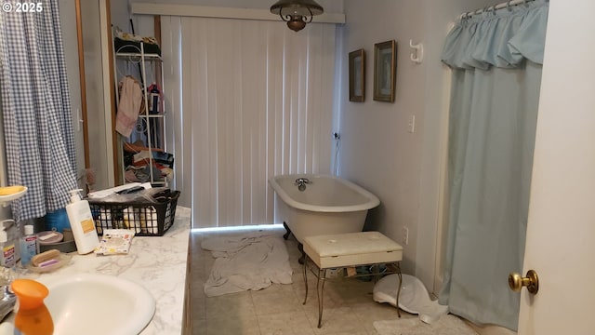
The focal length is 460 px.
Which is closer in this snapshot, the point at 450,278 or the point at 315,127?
the point at 450,278

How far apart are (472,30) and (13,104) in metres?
2.40

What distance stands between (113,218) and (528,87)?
2.06 meters

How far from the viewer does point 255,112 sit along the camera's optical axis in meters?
4.66

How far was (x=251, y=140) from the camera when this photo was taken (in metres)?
4.70

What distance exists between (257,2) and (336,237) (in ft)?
8.64

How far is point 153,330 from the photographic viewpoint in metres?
1.21

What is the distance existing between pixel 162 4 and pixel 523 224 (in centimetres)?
356

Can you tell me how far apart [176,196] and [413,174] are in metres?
1.79

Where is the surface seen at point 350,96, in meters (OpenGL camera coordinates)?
(0.51, 0.70, -4.50)

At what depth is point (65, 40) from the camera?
7.25ft

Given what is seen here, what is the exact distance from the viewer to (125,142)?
12.6 ft

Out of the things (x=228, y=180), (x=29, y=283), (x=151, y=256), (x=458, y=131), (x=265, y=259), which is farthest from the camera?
(x=228, y=180)

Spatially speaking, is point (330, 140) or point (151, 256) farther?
point (330, 140)

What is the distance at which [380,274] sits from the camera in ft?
9.72

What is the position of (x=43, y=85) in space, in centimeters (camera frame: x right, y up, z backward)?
(-95, 31, -172)

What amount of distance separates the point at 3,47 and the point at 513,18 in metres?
2.32

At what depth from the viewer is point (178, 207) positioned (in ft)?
8.05

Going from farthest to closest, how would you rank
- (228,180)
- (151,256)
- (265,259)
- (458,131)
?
(228,180) > (265,259) > (458,131) > (151,256)

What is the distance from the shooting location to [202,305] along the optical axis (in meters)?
3.11

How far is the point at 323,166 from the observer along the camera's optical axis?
194 inches

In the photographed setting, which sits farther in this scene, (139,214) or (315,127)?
(315,127)

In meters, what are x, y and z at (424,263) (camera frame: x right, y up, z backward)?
(0.89, -0.68, -3.23)
